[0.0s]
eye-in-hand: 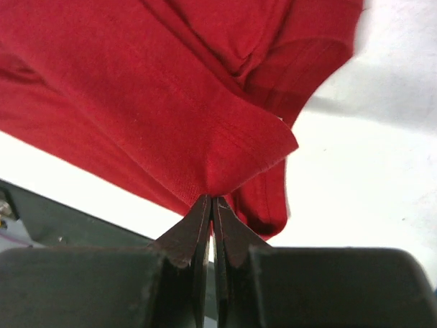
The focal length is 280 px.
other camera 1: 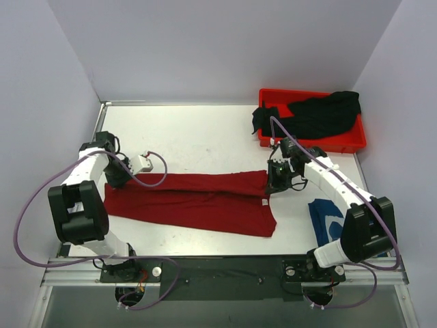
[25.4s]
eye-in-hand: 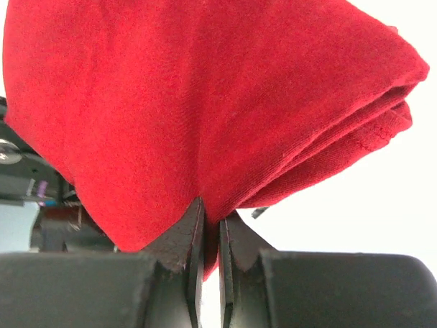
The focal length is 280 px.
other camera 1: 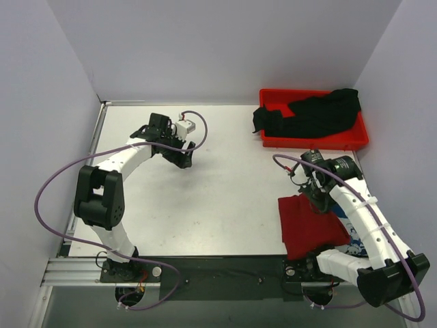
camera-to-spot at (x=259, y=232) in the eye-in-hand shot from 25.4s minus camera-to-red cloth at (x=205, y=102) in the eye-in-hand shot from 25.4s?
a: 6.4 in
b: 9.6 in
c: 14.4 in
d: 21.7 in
c: 14.4 in
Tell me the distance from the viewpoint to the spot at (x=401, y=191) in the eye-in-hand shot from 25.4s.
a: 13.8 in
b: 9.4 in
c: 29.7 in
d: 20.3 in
a: 13.8 in
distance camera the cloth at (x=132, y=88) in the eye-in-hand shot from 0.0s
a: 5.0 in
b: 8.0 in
b: 8.0 in
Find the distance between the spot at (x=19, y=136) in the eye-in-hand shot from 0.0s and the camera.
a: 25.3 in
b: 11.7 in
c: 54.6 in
b: 11.7 in
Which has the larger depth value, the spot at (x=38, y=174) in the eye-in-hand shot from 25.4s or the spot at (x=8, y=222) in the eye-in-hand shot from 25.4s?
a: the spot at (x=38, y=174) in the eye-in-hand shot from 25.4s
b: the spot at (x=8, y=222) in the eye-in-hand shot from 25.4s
b: the spot at (x=8, y=222) in the eye-in-hand shot from 25.4s
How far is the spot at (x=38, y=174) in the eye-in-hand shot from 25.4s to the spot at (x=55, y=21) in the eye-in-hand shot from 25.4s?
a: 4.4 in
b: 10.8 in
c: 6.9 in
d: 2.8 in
c: 6.9 in
